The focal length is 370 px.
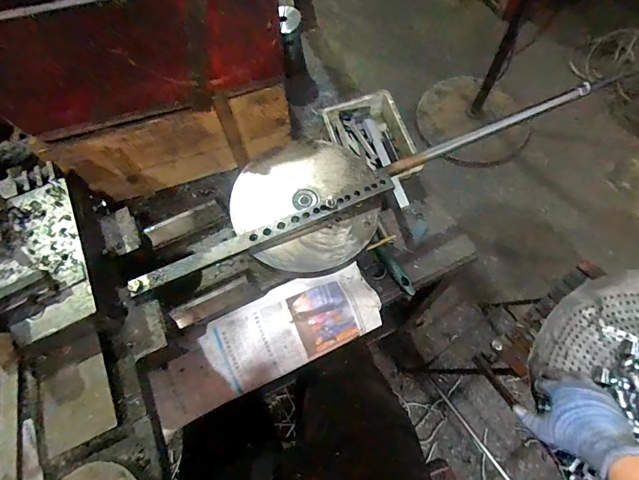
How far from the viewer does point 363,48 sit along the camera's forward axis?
175.5 cm

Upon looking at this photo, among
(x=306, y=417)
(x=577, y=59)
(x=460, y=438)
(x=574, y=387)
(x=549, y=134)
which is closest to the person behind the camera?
(x=574, y=387)

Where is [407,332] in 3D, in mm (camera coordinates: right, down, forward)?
(291, 306, 1222)

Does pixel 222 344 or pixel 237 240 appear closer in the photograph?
pixel 237 240

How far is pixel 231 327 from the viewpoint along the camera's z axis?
1.719 ft

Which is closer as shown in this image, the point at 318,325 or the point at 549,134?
the point at 318,325

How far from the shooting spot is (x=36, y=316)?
0.370m

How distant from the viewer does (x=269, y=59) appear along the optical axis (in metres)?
0.485

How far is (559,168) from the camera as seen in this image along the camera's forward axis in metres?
1.415

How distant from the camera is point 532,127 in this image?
141.5 centimetres

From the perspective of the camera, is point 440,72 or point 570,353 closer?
point 570,353

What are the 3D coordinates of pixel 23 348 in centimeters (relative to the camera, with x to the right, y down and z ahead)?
(-29.2, 10.7, 36.3)

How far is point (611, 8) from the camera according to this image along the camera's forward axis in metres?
1.474

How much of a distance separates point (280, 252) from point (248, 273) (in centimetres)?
5.7

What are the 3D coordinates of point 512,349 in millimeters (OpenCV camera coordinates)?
(302, 172, 576)

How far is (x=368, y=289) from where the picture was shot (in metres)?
0.553

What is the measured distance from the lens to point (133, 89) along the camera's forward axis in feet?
1.586

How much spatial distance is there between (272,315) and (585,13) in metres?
1.908

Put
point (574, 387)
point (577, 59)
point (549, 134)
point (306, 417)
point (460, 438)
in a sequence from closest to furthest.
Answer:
point (574, 387) < point (306, 417) < point (460, 438) < point (549, 134) < point (577, 59)

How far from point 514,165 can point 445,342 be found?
76.9 cm

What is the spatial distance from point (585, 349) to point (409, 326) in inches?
27.07

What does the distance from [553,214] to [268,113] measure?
131.6 centimetres

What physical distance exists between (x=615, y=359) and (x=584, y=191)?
106.2cm
